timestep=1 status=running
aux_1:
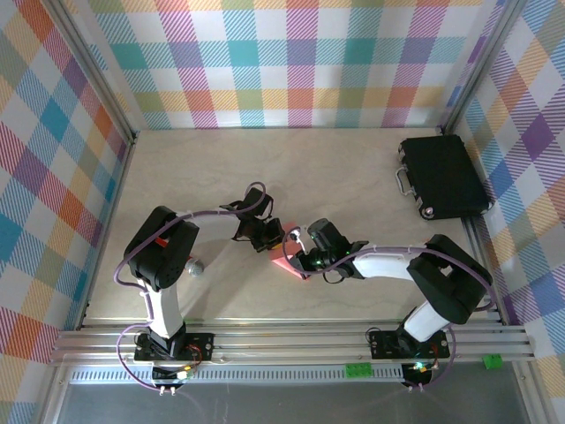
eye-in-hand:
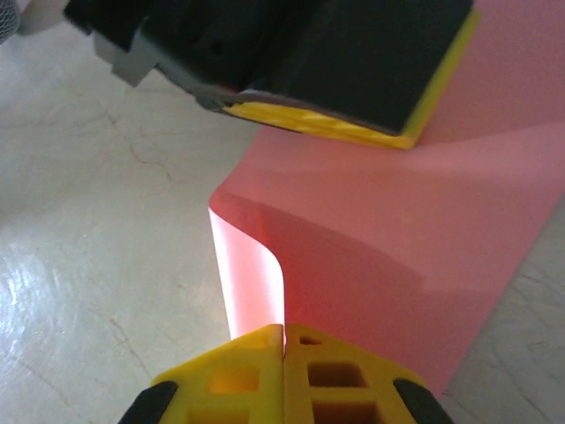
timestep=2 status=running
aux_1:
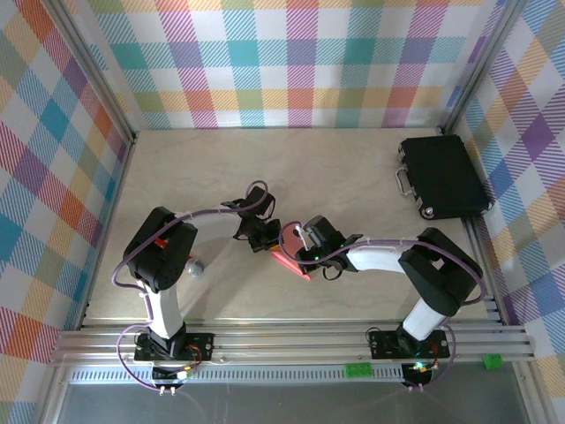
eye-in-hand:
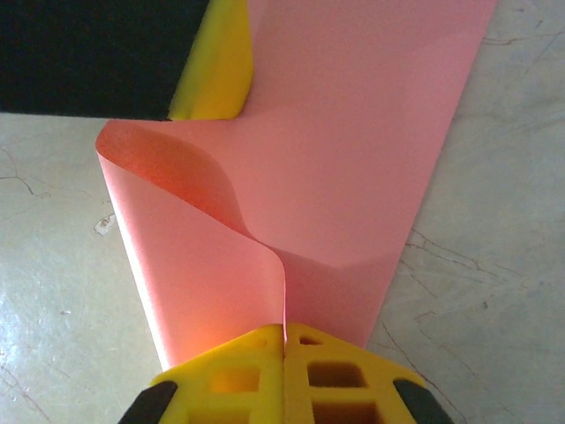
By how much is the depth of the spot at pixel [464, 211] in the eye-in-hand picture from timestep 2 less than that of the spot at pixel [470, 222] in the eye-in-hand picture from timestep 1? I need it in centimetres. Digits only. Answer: 2.0
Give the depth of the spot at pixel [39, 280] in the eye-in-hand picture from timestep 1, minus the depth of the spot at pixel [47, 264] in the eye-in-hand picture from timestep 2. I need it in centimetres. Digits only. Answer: 4.4
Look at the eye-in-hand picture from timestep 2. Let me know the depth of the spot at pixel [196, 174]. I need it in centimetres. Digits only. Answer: 10.7
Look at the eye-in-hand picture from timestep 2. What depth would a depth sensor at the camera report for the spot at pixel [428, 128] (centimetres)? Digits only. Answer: 8.7
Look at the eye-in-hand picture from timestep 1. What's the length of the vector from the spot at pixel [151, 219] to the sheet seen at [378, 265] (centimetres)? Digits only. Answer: 9.8
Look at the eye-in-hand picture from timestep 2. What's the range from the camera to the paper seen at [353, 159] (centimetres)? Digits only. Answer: 9.2
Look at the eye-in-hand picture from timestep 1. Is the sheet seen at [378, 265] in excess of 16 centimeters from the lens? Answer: no
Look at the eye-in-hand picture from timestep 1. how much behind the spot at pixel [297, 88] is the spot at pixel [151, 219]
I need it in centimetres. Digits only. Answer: 8.8
